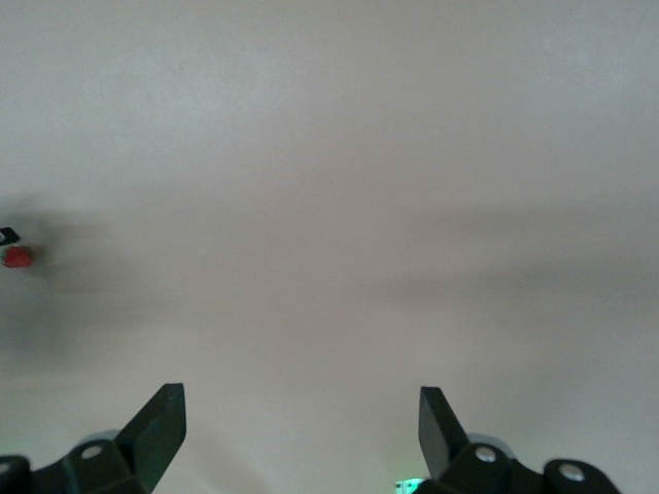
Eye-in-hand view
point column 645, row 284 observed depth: 513 mm.
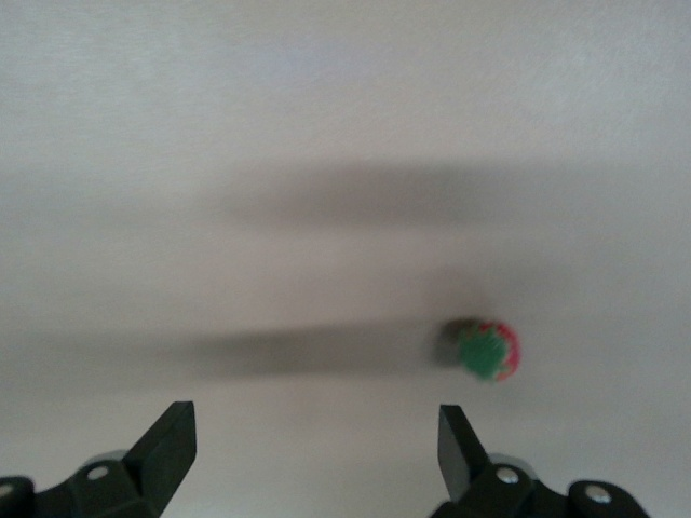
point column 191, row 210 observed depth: 202 mm.
